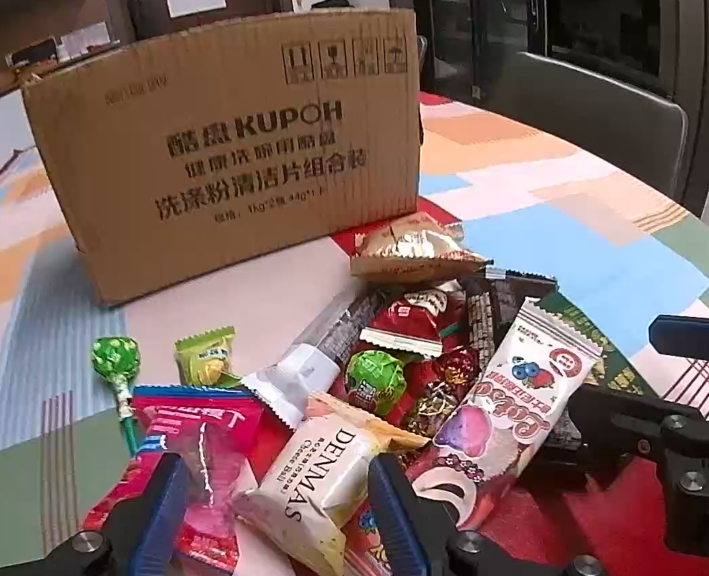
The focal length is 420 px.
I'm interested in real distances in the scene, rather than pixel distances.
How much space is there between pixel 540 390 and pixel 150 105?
0.711 ft

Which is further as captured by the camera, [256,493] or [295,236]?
[295,236]

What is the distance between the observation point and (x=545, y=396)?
13.9 centimetres

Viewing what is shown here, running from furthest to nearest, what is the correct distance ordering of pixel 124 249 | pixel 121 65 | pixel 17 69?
1. pixel 17 69
2. pixel 124 249
3. pixel 121 65

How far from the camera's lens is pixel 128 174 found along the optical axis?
194 mm

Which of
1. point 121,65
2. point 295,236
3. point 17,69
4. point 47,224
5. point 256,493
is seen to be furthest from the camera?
point 17,69

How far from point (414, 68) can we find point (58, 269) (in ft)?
1.010

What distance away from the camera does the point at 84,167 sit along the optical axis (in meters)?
0.178

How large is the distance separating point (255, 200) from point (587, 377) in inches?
7.85

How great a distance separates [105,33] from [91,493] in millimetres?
2288

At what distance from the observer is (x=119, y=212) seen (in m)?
0.202

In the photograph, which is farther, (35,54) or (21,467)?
(35,54)

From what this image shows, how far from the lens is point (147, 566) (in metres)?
0.063

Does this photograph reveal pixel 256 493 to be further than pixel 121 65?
No

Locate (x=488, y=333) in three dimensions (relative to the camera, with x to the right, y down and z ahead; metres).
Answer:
(0.062, 0.019, 0.186)

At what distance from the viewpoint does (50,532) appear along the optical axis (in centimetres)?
11.5

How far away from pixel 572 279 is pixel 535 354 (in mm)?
127

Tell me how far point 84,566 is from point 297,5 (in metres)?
2.630

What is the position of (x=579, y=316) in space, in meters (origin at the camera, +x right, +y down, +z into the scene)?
(0.111, 0.009, 0.185)

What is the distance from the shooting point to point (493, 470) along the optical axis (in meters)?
0.124

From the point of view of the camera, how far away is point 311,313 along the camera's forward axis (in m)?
0.224

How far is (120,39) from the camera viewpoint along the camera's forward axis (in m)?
1.641

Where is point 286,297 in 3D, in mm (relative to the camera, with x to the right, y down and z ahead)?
(-38, 5, 236)
